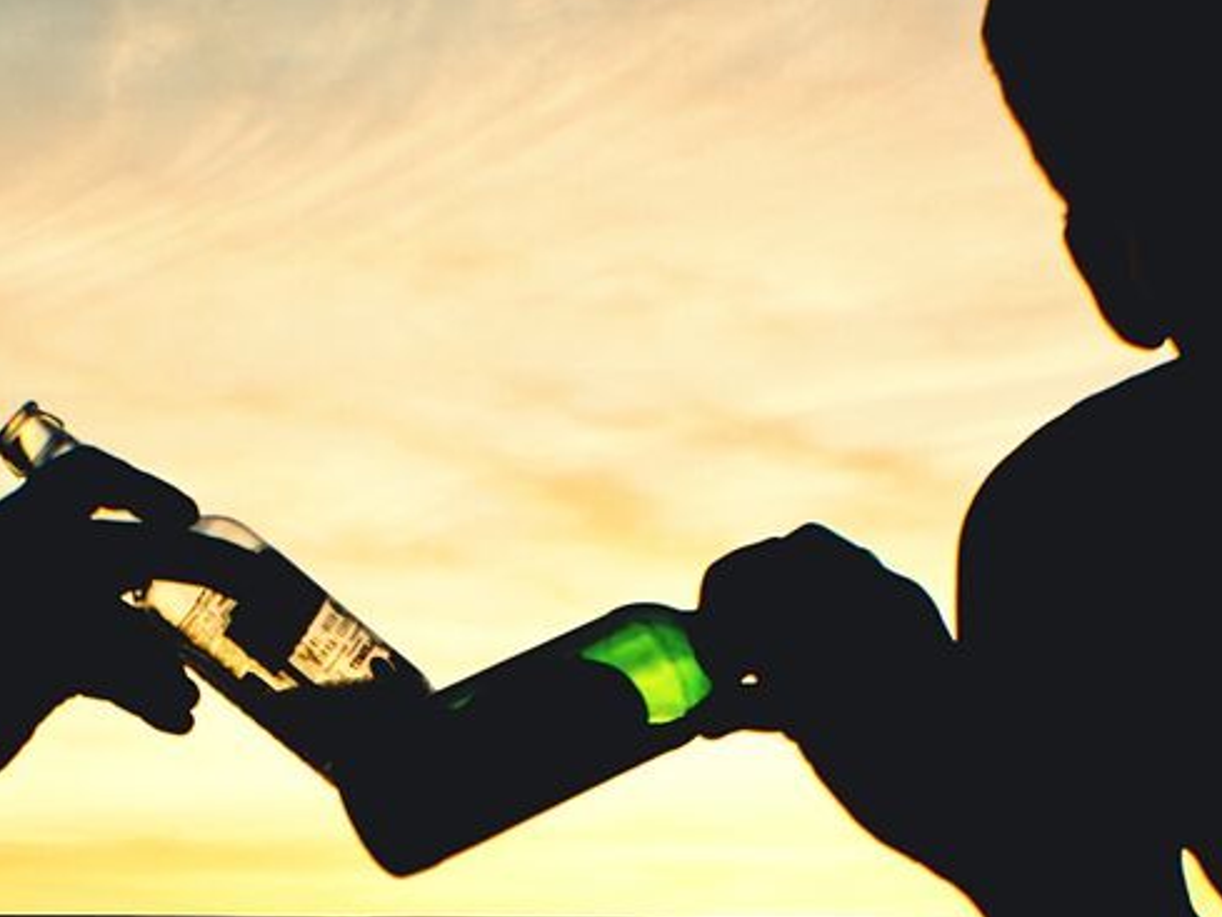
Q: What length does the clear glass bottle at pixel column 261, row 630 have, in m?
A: roughly 0.220 m
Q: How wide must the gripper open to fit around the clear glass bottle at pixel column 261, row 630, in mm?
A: roughly 65 mm
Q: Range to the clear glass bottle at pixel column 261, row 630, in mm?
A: roughly 1458 mm
